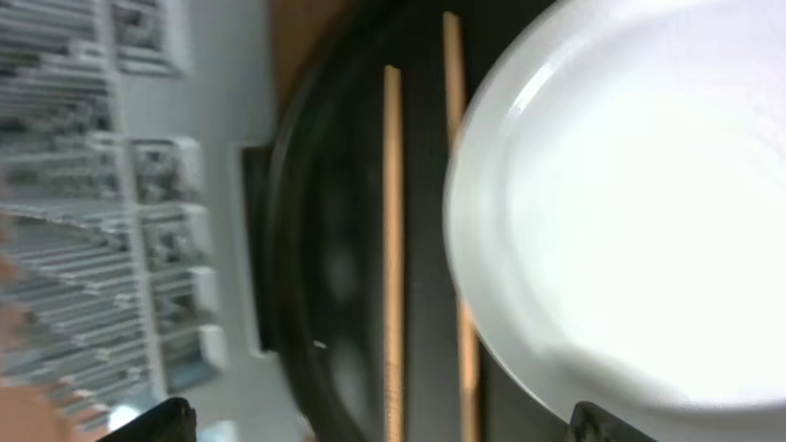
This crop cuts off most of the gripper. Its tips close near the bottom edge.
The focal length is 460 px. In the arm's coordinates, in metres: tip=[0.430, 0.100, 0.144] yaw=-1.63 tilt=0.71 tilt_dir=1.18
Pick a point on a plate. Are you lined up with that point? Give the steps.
Plate: pixel (643, 185)
Where the gripper would land if lowered vertically: (583, 281)
Gap right in the picture ≈ 0.019 m
Gap up in the picture ≈ 0.043 m
Picture right, in the arm's axes = (cos(yaw), sin(yaw)) = (cos(-1.63), sin(-1.63)) = (-0.059, -0.998)
Picture up, in the arm's axes = (-sin(yaw), cos(yaw)) = (0.998, -0.059)
Move = gap right × picture right + gap up × picture up = 0.019 × (-0.059, -0.998) + 0.043 × (0.998, -0.059) = (0.042, -0.021) m
New position = tip + move = (0.430, 0.100) + (0.042, -0.021) = (0.472, 0.079) m
Distance to move = √(0.042² + (-0.021)²) = 0.047 m
Lined up (within 0.02 m)? 0.047 ≥ 0.02, so no
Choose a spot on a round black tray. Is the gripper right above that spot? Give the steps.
Round black tray: pixel (320, 272)
Where the gripper would land if lowered vertically: (583, 281)
Gap right in the picture ≈ -0.167 m
Gap up in the picture ≈ -0.023 m
Picture right, in the arm's axes = (cos(yaw), sin(yaw)) = (cos(-1.63), sin(-1.63)) = (-0.059, -0.998)
Picture up, in the arm's axes = (-sin(yaw), cos(yaw)) = (0.998, -0.059)
Move = gap right × picture right + gap up × picture up = -0.167 × (-0.059, -0.998) + (-0.023) × (0.998, -0.059) = (-0.013, 0.168) m
New position = tip + move = (0.430, 0.100) + (-0.013, 0.168) = (0.417, 0.268) m
Distance to move = √((-0.013)² + 0.168²) = 0.169 m
Lined up (within 0.02 m)? 0.169 ≥ 0.02, so no
